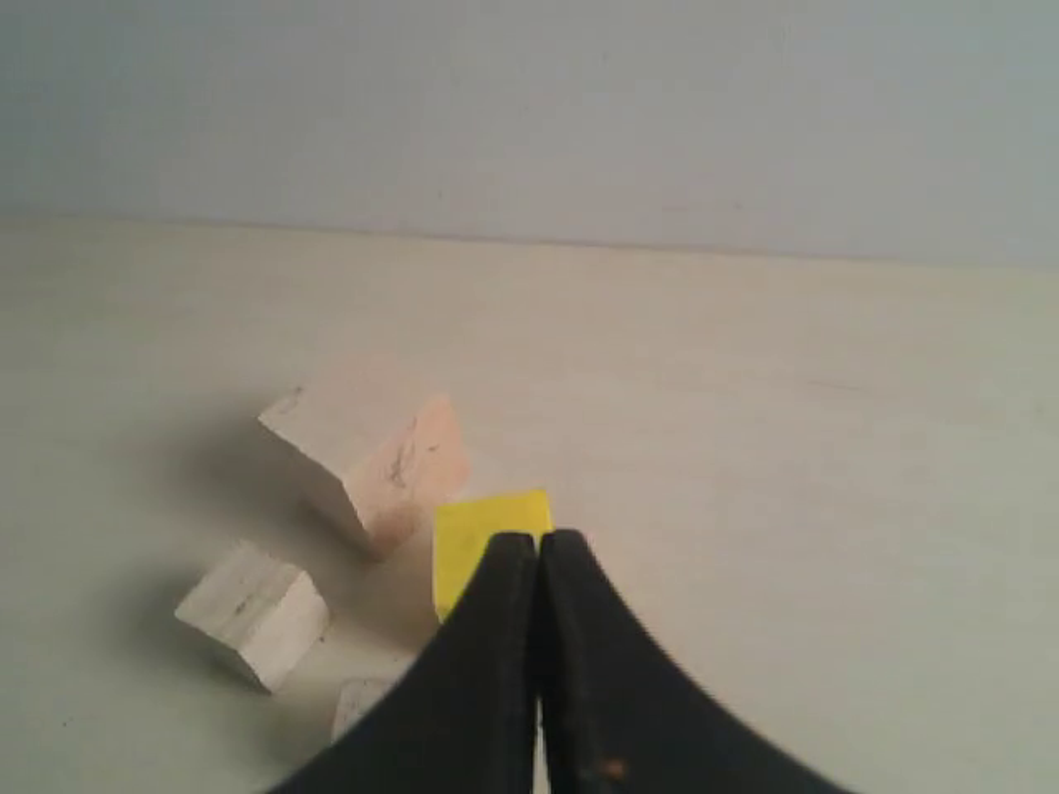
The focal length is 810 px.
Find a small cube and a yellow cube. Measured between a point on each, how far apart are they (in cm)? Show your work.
Small cube: pixel (258, 611), depth ~ 40.6 cm
Yellow cube: pixel (465, 525), depth ~ 41.2 cm
Offset across the image ~ 10.9 cm
Depth offset = 41.2 - 40.6 = 0.6 cm
Straight-line distance = sqrt(offset across the image**2 + depth offset**2) = sqrt(10.9**2 + 0.6**2) = 10.9 cm
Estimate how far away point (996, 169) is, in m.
0.543
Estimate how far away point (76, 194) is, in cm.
86.2
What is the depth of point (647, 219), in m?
0.655
